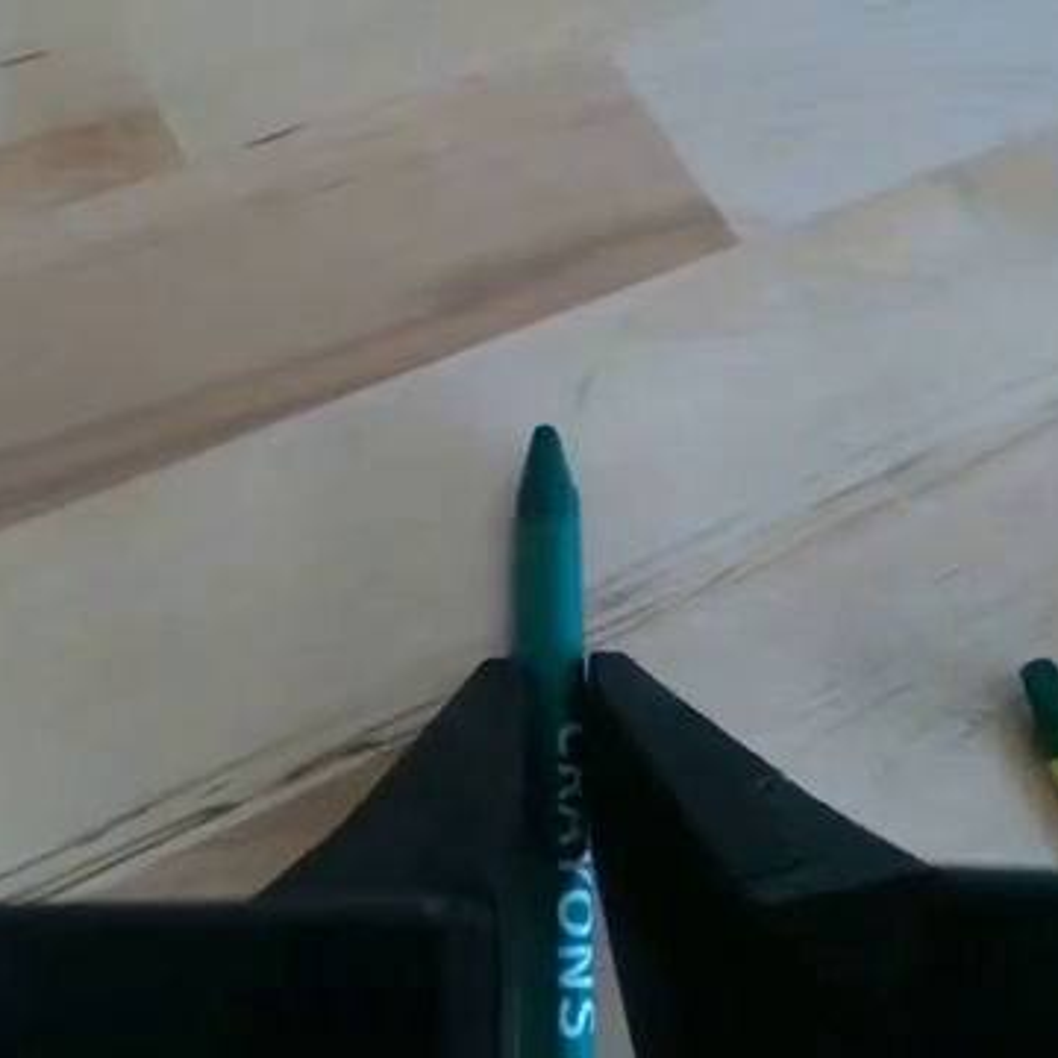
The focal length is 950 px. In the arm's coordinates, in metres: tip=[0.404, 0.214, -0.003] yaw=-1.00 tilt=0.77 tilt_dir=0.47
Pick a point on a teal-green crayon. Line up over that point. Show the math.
Teal-green crayon: at (548, 559)
Where the gripper would land: (541, 702)
Offset right in the image ≈ 0.001 m
Offset up in the image ≈ 0.017 m
Image right, in the arm's axes = (cos(yaw), sin(yaw)) = (cos(-1.00), sin(-1.00)) = (0.540, -0.841)
Image up, in the arm's axes = (-sin(yaw), cos(yaw)) = (0.841, 0.540)
Move = offset right × image right + offset up × image up = 0.001 × (0.540, -0.841) + 0.017 × (0.841, 0.540) = (0.015, 0.008) m
Target = tip + move = (0.404, 0.214) + (0.015, 0.008) = (0.419, 0.222) m
Length of the move = √(0.015² + 0.008²) = 0.017 m
Already lined up (within 0.02 m)? 0.017 < 0.02, so yes
